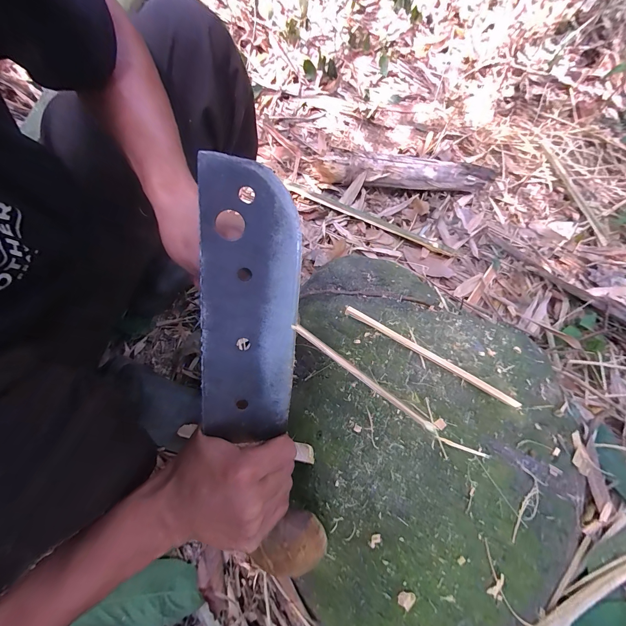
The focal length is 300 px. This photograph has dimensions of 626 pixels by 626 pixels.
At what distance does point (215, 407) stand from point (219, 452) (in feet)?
0.109

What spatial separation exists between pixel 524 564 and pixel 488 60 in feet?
5.088

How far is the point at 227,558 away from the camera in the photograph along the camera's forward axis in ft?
1.420

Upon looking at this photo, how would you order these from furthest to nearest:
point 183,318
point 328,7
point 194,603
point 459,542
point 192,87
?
point 328,7
point 183,318
point 194,603
point 192,87
point 459,542

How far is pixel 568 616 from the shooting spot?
0.326 meters

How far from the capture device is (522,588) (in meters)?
0.309

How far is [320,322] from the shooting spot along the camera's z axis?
0.440 m

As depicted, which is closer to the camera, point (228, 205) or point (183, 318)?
point (228, 205)

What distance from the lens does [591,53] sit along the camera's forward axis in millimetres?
1157

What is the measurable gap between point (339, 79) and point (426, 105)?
33.1 cm

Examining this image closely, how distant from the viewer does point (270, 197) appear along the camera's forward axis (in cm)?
20.3

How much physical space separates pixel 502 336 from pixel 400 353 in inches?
5.49

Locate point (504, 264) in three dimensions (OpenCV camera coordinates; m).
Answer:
(0.505, -0.128, 0.800)

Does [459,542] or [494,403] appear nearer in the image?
[459,542]

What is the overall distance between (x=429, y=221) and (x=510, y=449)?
682mm

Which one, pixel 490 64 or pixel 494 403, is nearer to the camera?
pixel 494 403

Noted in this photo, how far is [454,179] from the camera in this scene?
0.911m

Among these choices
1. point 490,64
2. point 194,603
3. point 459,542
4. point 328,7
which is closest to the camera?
point 459,542

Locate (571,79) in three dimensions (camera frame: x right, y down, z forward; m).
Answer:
(0.983, -0.887, 1.150)

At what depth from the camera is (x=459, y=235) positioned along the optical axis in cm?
83.7

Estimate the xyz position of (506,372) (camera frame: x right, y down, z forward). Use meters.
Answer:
(0.238, 0.073, 0.374)

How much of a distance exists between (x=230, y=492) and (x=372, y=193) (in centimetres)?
88.8

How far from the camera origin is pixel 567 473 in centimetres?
36.3
